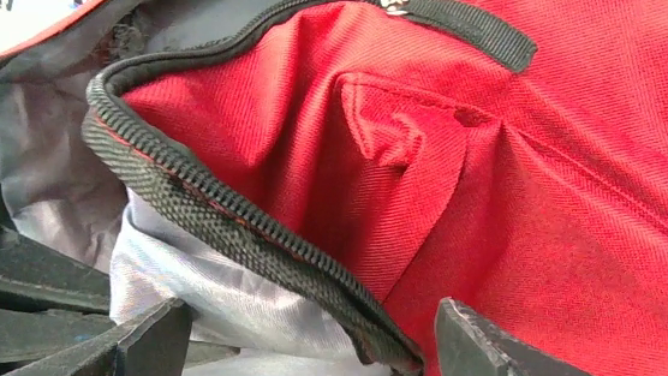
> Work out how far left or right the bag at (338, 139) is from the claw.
0.009 m right
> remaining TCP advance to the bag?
0.059 m
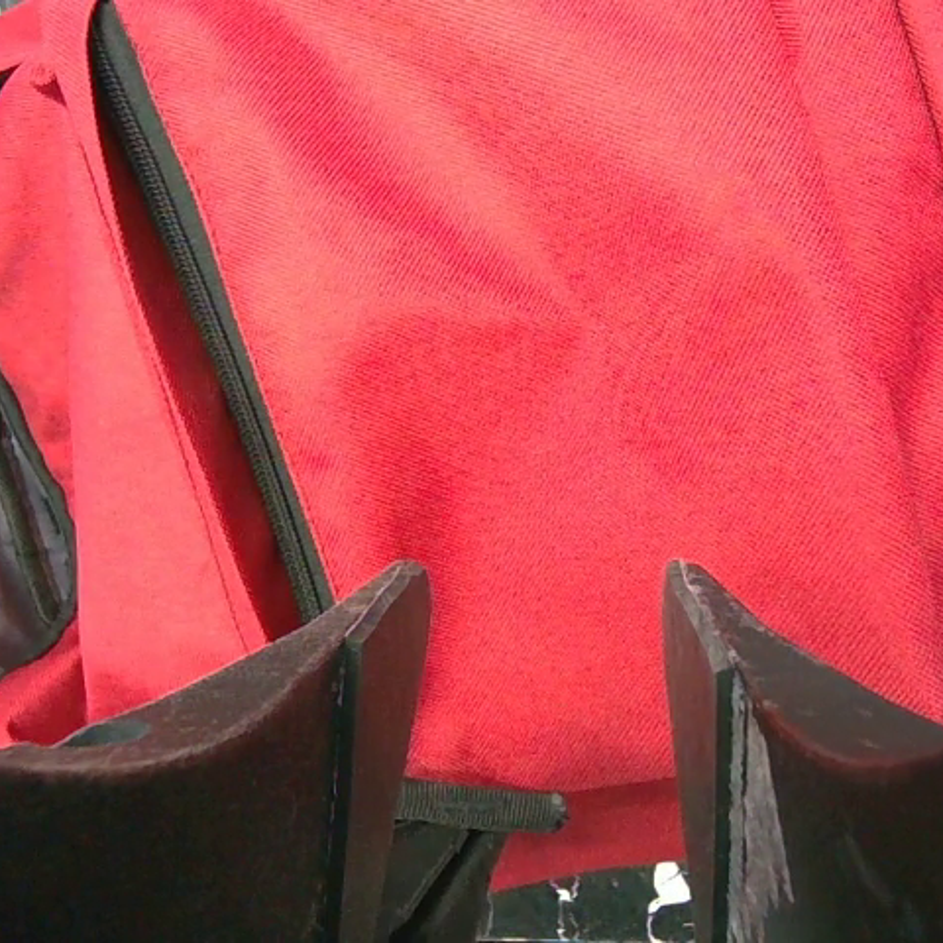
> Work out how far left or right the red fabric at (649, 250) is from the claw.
0.023 m right
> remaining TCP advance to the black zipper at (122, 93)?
0.125 m
